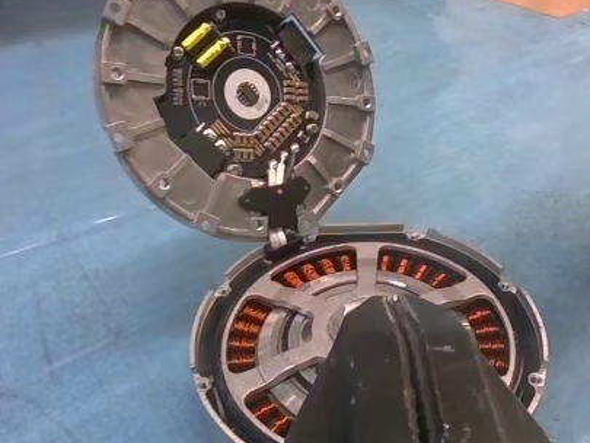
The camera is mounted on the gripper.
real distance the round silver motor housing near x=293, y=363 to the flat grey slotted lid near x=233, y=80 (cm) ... 8.9
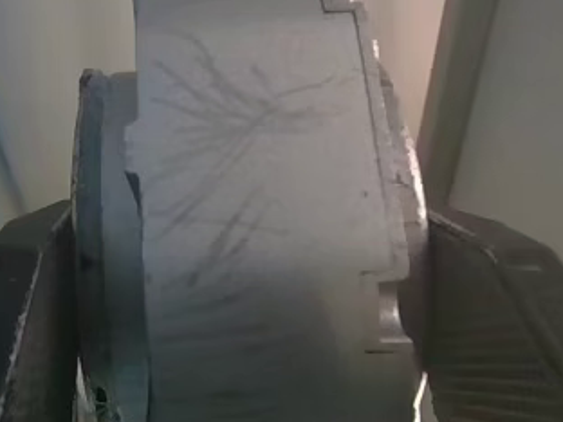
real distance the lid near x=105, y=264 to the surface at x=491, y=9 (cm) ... 58.5
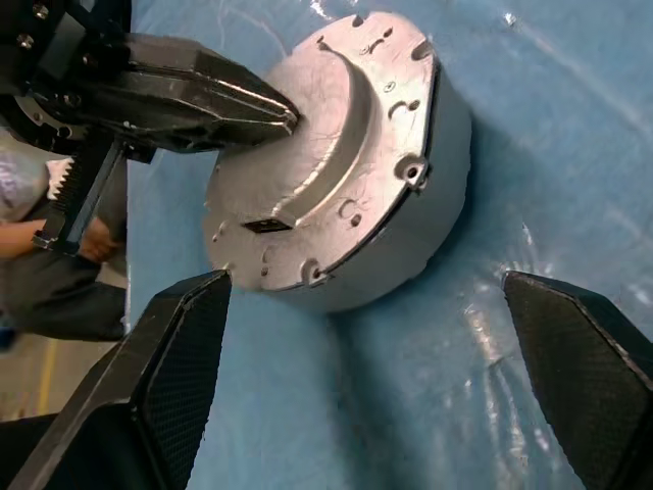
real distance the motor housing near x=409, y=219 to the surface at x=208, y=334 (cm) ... 5.4
